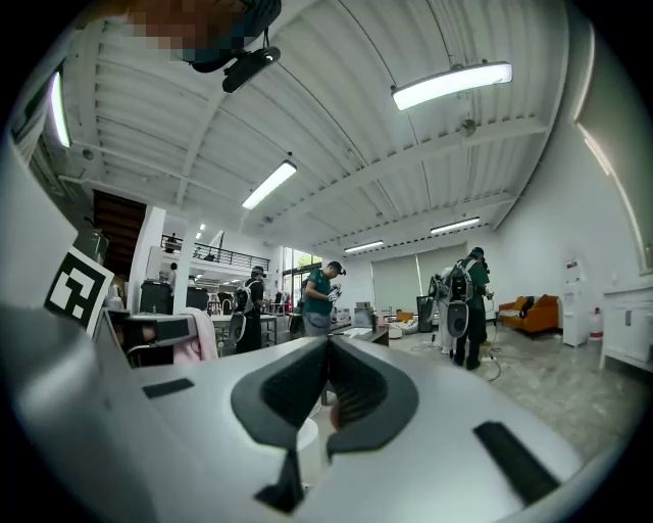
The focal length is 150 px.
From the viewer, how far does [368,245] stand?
4289 mm

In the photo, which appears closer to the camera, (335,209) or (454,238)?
(335,209)

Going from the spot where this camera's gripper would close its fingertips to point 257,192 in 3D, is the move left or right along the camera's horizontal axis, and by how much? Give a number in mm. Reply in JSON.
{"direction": "left", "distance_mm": 1037}

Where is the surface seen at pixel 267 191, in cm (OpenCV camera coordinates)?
(-88.9, -99.5, 199.3)

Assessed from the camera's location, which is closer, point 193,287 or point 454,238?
point 193,287

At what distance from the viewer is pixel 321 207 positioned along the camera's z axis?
121.72 inches

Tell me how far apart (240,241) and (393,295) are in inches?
279.59

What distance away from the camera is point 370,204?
3.01 m

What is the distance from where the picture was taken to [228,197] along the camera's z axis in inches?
97.08

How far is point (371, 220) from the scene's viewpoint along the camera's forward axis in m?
3.65

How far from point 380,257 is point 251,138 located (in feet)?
16.12

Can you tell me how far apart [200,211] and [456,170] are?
4795 mm

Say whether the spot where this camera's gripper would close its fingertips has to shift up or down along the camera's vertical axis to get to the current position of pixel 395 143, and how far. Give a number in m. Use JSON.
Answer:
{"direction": "up", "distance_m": 1.576}

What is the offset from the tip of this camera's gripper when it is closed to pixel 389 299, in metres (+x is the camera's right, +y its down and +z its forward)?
(2.080, 1.299, 5.027)

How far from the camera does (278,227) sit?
10.672ft

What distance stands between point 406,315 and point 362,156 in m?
4.74

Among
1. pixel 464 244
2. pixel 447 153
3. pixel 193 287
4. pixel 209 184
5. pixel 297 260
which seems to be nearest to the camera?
pixel 447 153

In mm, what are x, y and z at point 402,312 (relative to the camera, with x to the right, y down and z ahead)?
(2429, 1706, 4767)

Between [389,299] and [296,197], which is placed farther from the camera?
[389,299]

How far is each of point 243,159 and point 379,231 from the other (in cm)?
340.1

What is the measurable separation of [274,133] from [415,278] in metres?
5.17

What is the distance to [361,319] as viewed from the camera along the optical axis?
5.41 metres

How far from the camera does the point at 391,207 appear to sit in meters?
3.12

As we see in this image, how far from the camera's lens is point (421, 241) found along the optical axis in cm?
454.1

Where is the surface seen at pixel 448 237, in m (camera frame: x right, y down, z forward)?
(3.672, -0.743, 4.074)

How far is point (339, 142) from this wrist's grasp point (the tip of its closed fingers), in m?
2.17

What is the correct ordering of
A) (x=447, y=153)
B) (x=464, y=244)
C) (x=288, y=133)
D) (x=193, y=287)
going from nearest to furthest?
(x=288, y=133)
(x=447, y=153)
(x=193, y=287)
(x=464, y=244)
